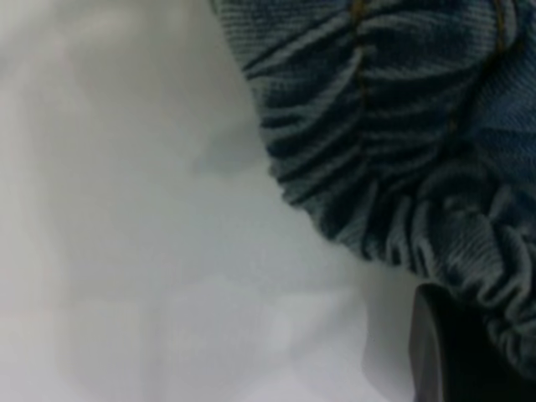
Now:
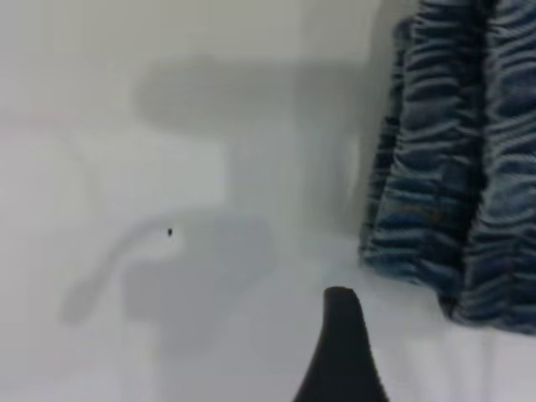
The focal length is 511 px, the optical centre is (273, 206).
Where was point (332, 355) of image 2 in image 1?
on the gripper
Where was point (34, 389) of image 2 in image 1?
out of view
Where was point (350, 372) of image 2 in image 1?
on the gripper
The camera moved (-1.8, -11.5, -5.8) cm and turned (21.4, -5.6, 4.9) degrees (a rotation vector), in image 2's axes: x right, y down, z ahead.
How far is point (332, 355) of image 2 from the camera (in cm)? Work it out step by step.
In image 1: it moves with the camera, so can't triangulate
Depth by eye ≈ 9.4 cm
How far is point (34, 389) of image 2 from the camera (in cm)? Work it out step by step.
In image 1: out of view, so can't triangulate
Depth by eye ≈ 18.9 cm
